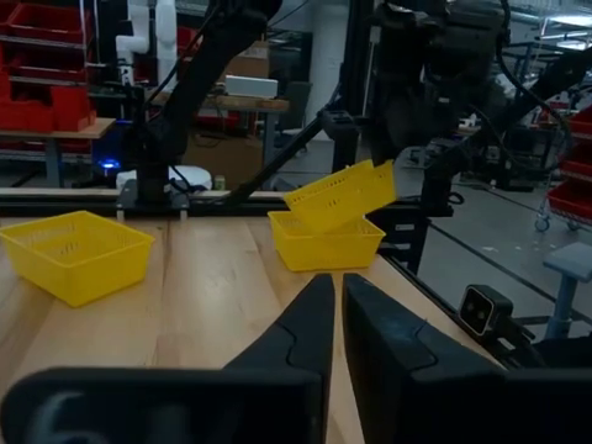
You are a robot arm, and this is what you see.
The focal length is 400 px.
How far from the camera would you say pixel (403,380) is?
It's 6.2 centimeters away.

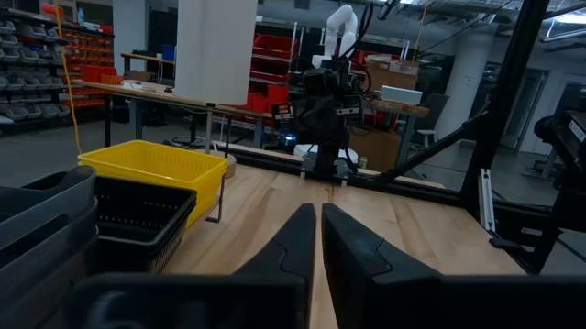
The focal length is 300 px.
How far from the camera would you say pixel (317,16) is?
It's 420.3 centimeters away.

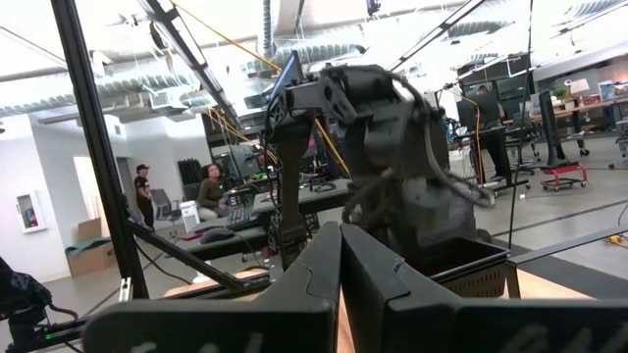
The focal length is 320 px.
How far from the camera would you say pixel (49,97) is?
It's 379.2 centimeters away.

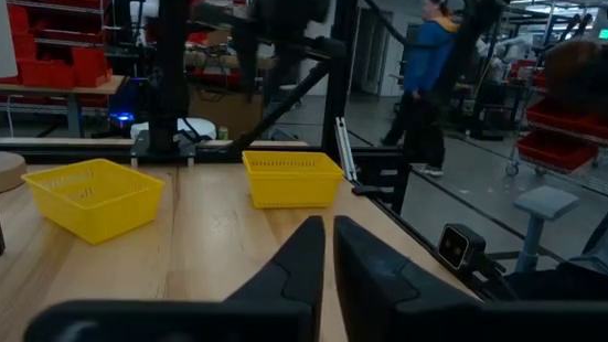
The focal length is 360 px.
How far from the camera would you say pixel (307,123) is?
It's 361.8 centimeters away.

